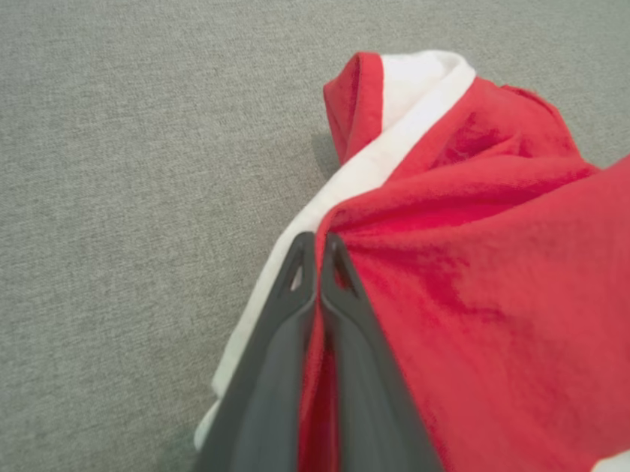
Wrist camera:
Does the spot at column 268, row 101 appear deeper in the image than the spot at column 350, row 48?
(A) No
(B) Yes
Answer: A
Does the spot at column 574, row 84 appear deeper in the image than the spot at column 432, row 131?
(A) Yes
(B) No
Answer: A
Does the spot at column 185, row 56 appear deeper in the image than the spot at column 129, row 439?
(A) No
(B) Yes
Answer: B
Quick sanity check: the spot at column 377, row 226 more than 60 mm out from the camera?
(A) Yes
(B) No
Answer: A
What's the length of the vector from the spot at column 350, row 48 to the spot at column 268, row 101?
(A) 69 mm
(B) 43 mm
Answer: A
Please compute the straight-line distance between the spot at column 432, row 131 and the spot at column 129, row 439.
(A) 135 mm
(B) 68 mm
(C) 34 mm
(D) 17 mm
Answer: A
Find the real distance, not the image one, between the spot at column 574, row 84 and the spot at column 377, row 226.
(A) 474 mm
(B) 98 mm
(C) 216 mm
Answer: C
